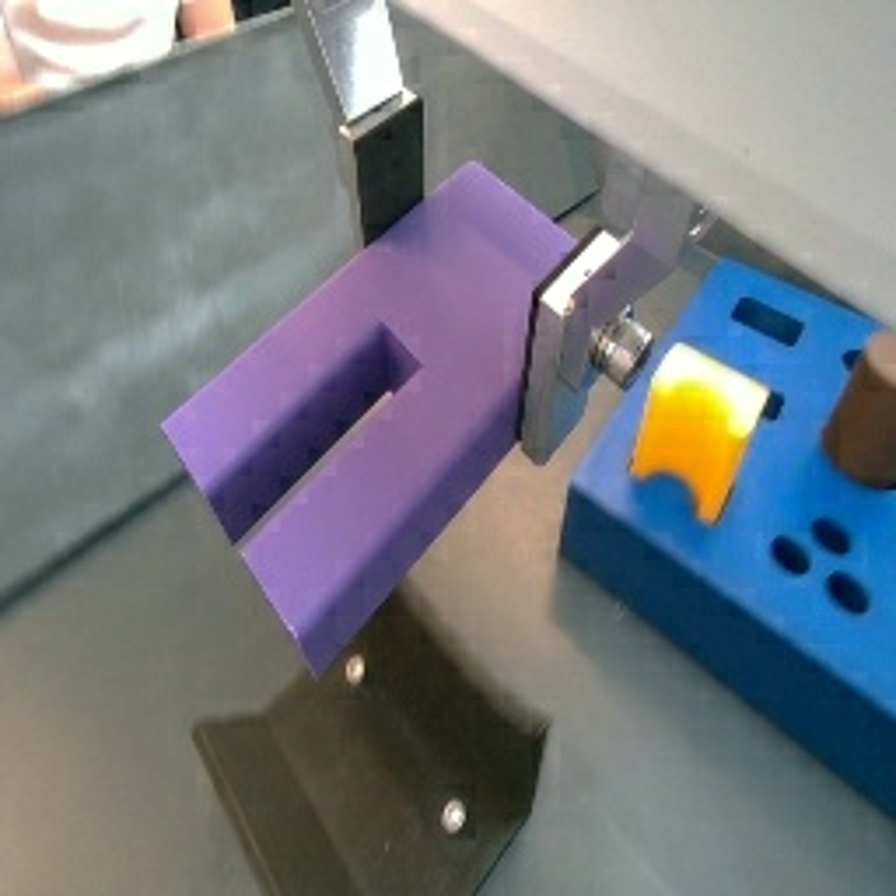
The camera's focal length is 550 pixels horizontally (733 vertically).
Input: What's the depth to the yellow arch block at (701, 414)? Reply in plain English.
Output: From where the picture was taken, the yellow arch block at (701, 414) is about 0.277 m away.
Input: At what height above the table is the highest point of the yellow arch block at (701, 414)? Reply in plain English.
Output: Measured up from the table, the highest point of the yellow arch block at (701, 414) is at 0.101 m.
